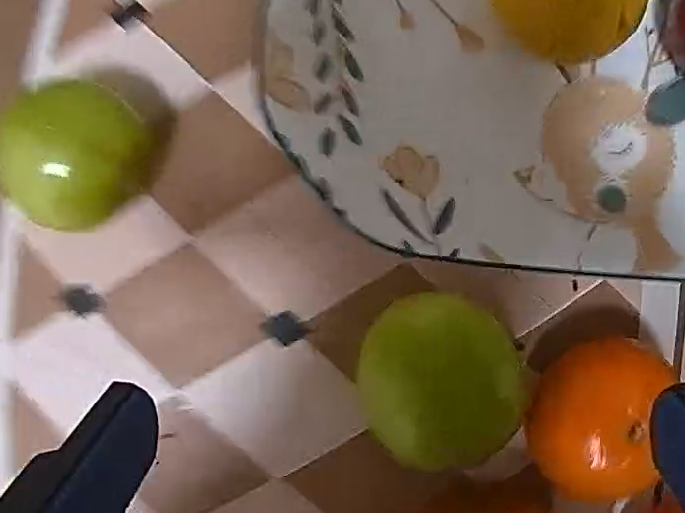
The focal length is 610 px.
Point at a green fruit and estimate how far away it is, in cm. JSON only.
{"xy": [441, 386], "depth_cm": 17.9}
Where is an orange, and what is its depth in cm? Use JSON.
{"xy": [589, 440], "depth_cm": 18.7}
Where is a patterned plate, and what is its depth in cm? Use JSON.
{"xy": [452, 146], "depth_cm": 23.0}
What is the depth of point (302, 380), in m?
0.222
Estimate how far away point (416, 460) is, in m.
0.181
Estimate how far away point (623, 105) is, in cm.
24.2
